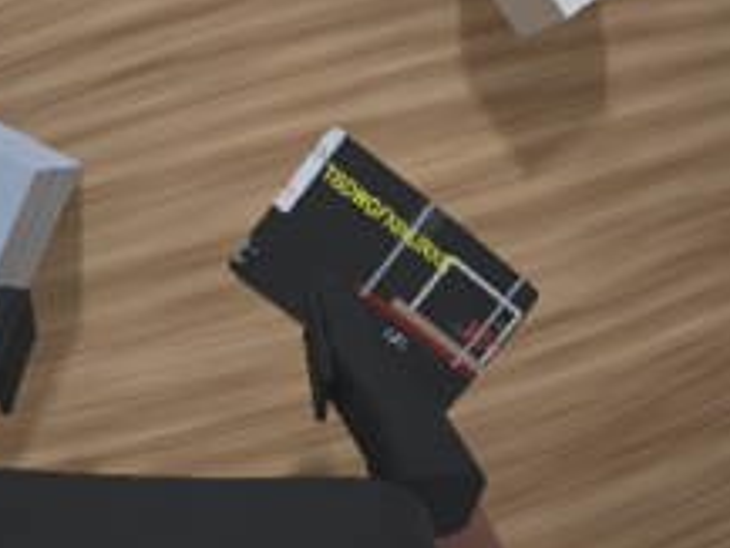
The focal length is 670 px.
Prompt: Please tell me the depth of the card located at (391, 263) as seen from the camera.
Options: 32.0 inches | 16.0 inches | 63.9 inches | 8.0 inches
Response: 8.0 inches

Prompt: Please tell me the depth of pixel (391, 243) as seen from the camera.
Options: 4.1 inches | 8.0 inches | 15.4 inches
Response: 8.0 inches

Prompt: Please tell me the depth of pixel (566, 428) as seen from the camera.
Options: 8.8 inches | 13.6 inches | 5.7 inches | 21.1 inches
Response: 8.8 inches

